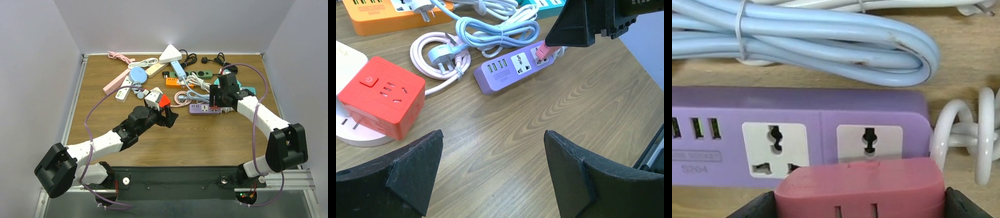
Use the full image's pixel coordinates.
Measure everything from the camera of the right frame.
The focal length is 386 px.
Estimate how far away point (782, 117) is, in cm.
19.5
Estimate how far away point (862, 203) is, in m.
0.137
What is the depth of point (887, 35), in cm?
16.6
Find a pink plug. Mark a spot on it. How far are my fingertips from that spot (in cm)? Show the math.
Where the fingertips would meet: at (861, 200), depth ≈ 14.9 cm
Pink plug: at (859, 197), depth ≈ 13.6 cm
Ahead = object depth - fingertip depth = 13.6 - 14.9 = -1.3 cm
Right of the fingertips ≈ 0.0 cm
Down from the fingertips ≈ -0.3 cm
Distance = √(ahead² + right² + down²) = √((-1.3)² + 0.0² + (-0.3)²) = 1.3 cm
